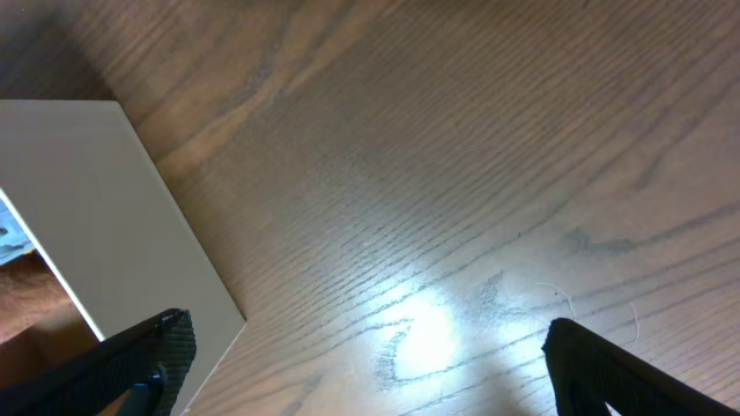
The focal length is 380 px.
Question: What side-to-side motion aligns the claw with the container near <104, 198> (inches)? A rough figure will do.
Answer: left 6 in

Question: What's the remaining forward stroke to the container near <104, 198> (inches)? A rough figure will do.
Answer: 5 in

